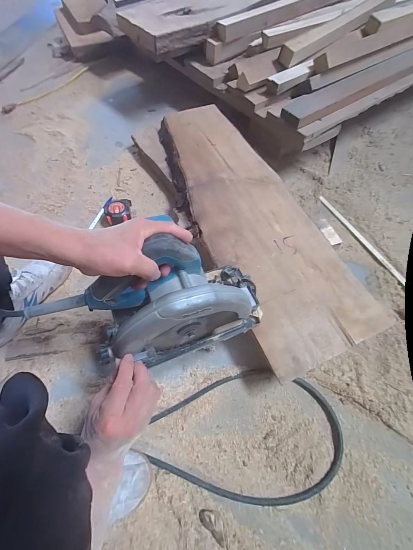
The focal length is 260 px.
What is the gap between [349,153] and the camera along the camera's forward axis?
78.3 centimetres

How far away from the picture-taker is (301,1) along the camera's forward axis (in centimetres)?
85.1

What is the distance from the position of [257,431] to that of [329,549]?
16.8 cm

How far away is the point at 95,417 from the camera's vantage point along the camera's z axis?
0.305 meters

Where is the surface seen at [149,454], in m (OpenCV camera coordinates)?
(-0.097, 0.301, 0.443)

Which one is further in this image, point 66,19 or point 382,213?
point 66,19

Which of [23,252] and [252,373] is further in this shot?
[252,373]

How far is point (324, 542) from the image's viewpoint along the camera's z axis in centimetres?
38.8

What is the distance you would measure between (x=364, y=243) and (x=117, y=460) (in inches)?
25.89

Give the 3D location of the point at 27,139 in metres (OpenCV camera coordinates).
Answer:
(-0.606, -0.459, 0.851)

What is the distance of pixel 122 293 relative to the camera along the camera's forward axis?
1.300 ft

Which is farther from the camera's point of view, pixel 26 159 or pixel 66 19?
pixel 66 19

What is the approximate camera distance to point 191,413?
1.530ft

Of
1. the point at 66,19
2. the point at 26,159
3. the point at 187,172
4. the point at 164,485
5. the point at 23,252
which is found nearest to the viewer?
the point at 23,252

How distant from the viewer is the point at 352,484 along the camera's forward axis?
0.417 metres

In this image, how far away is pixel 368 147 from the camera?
0.803 m

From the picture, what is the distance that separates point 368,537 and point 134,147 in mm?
1015

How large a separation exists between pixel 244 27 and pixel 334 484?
3.799 feet

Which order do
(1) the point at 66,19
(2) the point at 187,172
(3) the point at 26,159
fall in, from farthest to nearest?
(1) the point at 66,19 → (3) the point at 26,159 → (2) the point at 187,172

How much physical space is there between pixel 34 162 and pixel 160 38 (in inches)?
21.00

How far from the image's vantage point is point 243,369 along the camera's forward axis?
0.496 m

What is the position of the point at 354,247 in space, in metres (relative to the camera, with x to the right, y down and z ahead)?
(0.360, -0.068, 0.625)

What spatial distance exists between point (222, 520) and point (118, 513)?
5.99 inches
